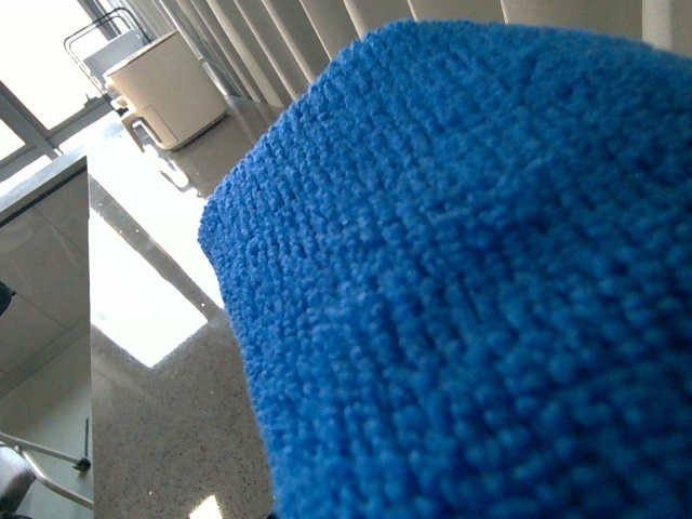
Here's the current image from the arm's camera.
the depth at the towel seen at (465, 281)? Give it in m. Looks like 0.063 meters.
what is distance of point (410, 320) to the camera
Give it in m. It's about 0.062 meters away.
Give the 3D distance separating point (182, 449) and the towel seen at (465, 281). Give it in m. Roughly 0.497 meters in a straight line.
